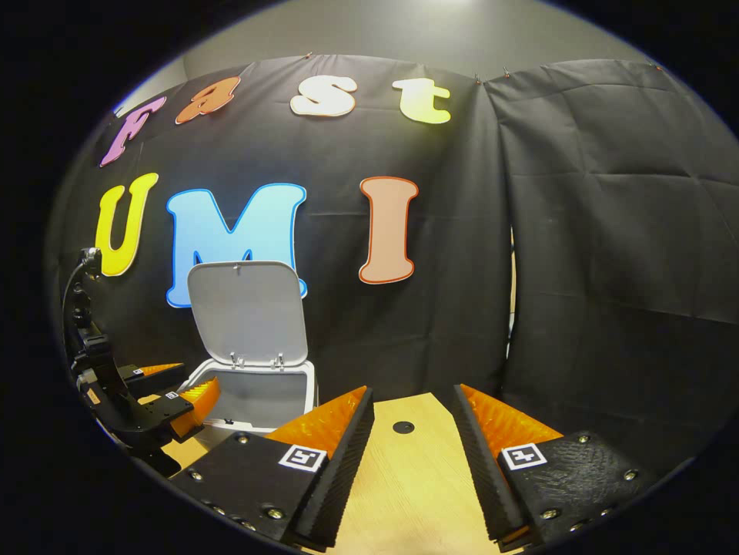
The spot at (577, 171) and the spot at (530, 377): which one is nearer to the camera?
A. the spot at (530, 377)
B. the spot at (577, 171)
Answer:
B
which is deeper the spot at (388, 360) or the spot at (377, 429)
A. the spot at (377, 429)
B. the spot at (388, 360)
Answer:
B
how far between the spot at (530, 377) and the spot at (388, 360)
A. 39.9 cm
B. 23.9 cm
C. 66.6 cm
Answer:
A
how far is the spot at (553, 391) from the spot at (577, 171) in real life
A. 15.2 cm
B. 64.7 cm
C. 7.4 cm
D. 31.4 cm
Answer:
B
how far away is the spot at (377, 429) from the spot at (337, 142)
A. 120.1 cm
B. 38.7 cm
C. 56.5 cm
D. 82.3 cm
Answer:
D
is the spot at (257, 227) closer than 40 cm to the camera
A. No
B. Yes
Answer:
A
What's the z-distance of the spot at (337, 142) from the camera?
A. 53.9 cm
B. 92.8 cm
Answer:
A
